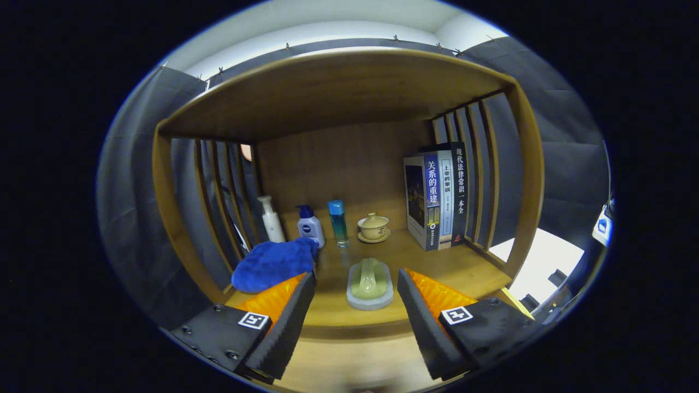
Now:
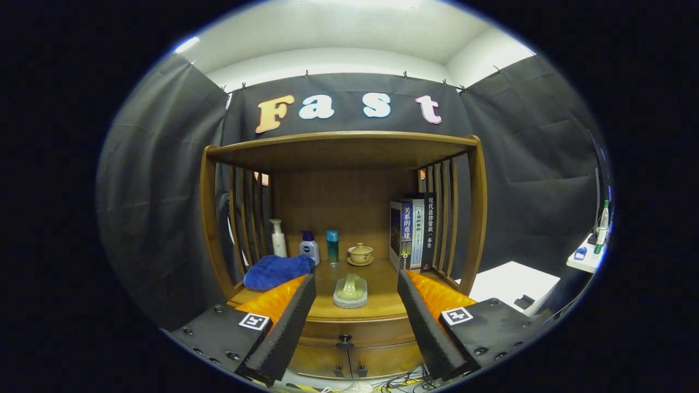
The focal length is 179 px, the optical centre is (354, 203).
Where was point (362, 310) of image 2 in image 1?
[388, 312]
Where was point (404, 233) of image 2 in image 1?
[430, 196]
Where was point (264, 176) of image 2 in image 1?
[244, 147]
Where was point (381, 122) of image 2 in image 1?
hidden
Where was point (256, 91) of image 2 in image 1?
[234, 73]
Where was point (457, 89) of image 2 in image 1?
[453, 52]
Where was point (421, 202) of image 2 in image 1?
[448, 154]
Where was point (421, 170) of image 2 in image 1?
[438, 120]
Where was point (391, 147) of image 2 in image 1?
[404, 76]
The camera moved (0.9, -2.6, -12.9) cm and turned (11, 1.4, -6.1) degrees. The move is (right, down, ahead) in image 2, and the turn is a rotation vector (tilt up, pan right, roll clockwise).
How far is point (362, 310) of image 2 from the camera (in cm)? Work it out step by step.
Match in image 1: (388, 312)
Lens distortion: too large to triangulate
Estimated depth ≈ 31.7 cm
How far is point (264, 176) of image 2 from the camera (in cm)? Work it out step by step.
Match in image 1: (244, 147)
Lens distortion: too large to triangulate
Estimated depth ≈ 56.7 cm
